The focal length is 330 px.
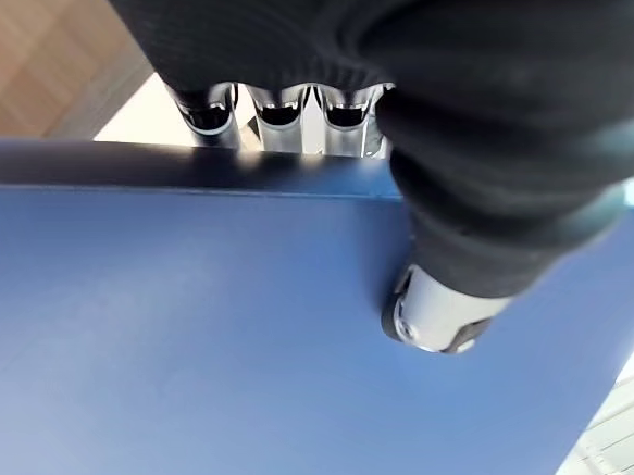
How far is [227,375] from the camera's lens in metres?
0.113

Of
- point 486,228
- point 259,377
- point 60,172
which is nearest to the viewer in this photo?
point 486,228

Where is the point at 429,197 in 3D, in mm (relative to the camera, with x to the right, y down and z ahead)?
(23, -8, 67)

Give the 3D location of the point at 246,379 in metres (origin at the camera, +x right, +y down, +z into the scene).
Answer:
(-0.025, 0.050, 0.114)

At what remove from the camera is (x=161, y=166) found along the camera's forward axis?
3.72 inches

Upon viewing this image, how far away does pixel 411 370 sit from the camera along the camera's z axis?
126mm

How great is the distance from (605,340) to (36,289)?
20.3 cm

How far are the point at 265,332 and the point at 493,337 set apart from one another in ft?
0.285

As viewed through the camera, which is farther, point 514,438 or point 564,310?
point 514,438

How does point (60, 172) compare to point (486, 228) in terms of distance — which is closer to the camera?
point (486, 228)

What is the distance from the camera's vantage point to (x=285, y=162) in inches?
4.04

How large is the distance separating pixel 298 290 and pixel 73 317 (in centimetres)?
6.6

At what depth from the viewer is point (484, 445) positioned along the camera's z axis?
15.5 cm

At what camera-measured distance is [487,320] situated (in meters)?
0.089

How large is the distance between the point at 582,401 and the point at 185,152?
0.669 feet

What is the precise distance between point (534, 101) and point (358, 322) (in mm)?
82

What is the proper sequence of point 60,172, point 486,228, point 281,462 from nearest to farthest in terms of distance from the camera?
point 486,228
point 60,172
point 281,462

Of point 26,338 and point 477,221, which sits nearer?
point 477,221

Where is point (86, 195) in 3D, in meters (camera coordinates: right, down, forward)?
(-0.057, -0.010, 0.085)

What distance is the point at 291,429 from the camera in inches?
5.07

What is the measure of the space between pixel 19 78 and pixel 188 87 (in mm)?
640

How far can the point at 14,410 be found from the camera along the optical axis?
0.359 ft

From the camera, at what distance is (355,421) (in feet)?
0.438
